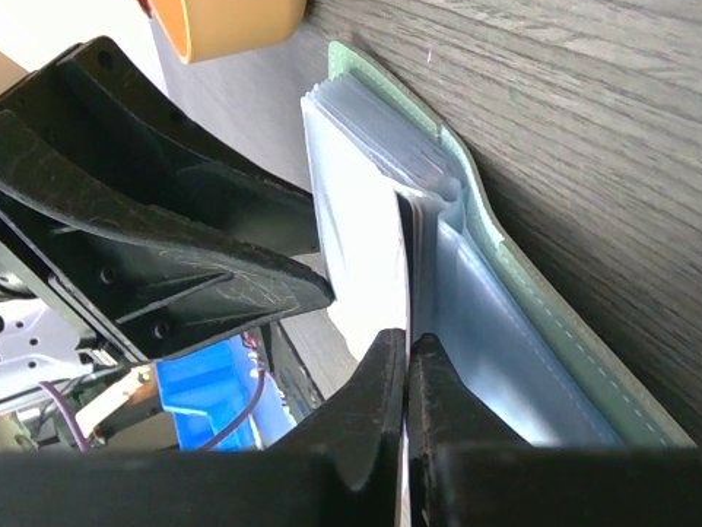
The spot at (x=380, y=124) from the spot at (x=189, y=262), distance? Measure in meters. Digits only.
0.094
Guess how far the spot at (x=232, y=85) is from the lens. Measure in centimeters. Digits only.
38.5
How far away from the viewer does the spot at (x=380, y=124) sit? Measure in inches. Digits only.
6.5
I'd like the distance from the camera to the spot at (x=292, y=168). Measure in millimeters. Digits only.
313
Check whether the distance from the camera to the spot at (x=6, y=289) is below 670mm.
Yes.
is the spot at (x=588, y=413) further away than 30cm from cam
No.
